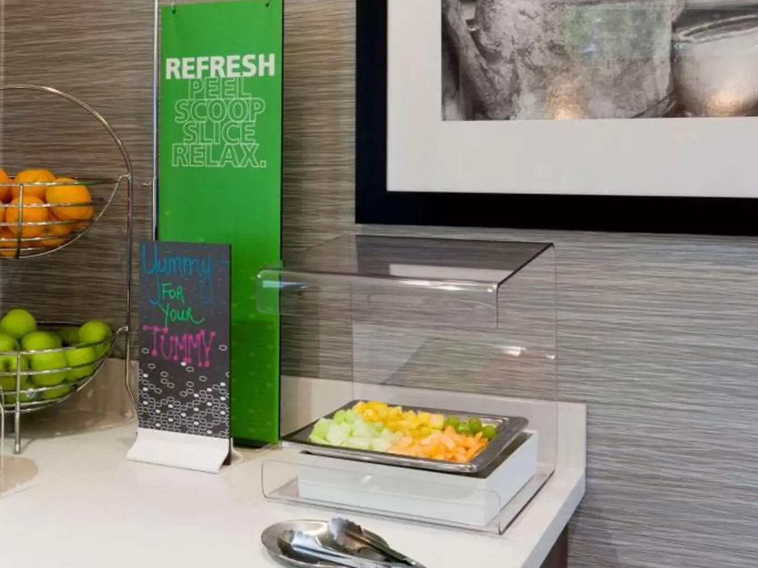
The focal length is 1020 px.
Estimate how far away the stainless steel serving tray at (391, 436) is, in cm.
138.2
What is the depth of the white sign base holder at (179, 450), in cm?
164.6
